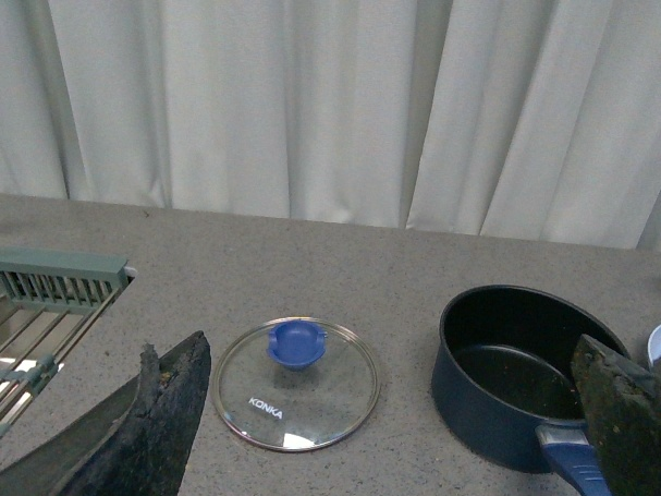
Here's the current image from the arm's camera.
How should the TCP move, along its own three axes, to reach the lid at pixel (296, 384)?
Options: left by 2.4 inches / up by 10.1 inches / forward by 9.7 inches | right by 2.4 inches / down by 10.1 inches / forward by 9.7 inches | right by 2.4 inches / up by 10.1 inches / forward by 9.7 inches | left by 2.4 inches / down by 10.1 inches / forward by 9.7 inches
left by 2.4 inches / down by 10.1 inches / forward by 9.7 inches
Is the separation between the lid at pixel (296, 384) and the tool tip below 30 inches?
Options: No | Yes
Yes
